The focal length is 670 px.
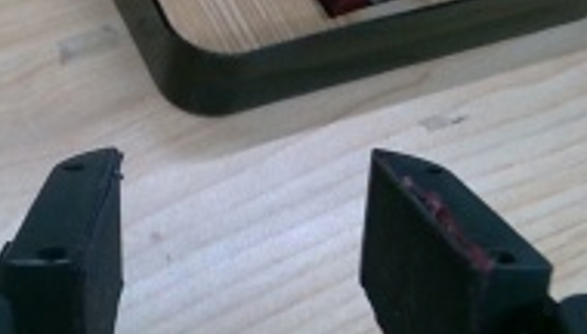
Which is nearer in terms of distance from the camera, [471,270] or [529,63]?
[471,270]

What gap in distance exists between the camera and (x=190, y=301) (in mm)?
183

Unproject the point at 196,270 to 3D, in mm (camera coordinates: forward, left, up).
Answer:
(188, 28, -29)

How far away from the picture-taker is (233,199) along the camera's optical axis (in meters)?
0.20

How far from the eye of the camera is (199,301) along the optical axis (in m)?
0.18

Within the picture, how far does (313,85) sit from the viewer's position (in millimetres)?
229

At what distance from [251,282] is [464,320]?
0.12 meters

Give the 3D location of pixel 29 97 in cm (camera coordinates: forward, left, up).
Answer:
(20.3, 8.4, 2.2)

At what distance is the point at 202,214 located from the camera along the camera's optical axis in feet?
0.65

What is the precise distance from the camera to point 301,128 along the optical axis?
0.741 feet

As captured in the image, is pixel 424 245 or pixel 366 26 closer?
pixel 424 245

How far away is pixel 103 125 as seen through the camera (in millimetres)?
206

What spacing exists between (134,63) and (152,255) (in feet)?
0.23

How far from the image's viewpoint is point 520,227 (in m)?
0.23

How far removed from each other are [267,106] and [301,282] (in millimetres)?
63

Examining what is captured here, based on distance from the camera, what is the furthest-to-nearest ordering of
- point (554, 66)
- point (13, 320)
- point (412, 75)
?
point (554, 66) → point (412, 75) → point (13, 320)

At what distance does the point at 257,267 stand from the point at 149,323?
3.6 cm

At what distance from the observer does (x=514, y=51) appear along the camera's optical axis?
273 mm

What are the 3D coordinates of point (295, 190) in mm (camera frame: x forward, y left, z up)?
(212, 0, -7)

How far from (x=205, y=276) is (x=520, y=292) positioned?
0.12 metres

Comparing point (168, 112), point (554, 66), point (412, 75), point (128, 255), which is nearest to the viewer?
point (128, 255)

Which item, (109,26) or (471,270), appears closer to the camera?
(471,270)
